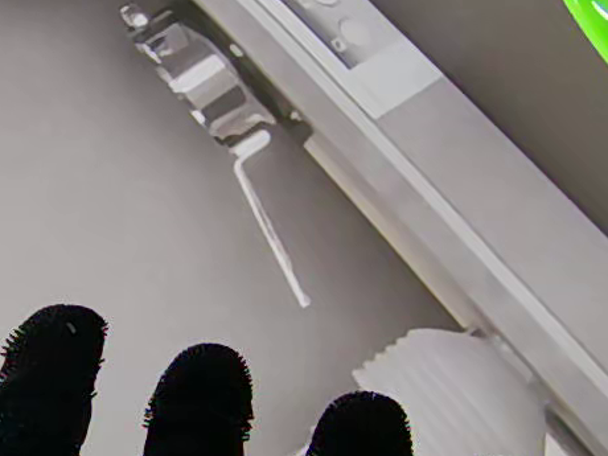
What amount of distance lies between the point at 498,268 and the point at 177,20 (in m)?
0.281

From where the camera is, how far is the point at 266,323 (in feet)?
1.527

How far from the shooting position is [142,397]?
44.1 cm

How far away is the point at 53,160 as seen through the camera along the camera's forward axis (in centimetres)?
49.4

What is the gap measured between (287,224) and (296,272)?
34 mm

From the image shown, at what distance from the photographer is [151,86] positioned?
521 millimetres

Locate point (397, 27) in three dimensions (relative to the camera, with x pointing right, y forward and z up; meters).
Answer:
(0.059, 0.546, 0.139)

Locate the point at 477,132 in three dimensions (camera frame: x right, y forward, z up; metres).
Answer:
(0.106, 0.524, 0.061)

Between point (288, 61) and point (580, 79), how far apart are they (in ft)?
0.646

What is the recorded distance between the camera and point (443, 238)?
496 millimetres

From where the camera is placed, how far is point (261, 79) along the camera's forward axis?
1.728ft

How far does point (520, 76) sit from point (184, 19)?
23.4 centimetres

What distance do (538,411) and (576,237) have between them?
0.112 metres

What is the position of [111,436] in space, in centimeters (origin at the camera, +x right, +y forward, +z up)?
(-11.8, 43.2, -13.0)

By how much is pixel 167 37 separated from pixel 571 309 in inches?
12.67

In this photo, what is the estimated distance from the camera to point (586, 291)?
1.614 ft

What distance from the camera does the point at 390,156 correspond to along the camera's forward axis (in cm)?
51.3

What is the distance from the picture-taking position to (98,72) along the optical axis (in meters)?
0.523
